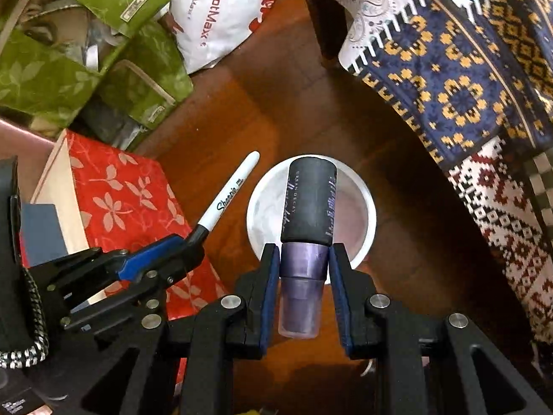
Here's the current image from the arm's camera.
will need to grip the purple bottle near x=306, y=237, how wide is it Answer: approximately 2.1 cm
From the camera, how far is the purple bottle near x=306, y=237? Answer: approximately 11.5 cm
